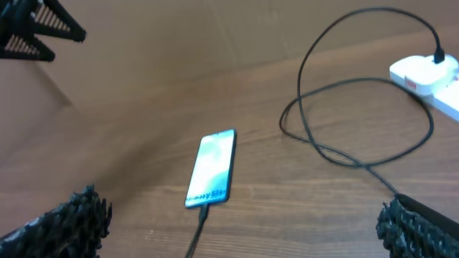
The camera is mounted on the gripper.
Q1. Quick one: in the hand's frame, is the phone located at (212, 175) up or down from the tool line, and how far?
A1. 236 millimetres down.

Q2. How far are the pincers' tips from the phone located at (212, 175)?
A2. 397 millimetres.

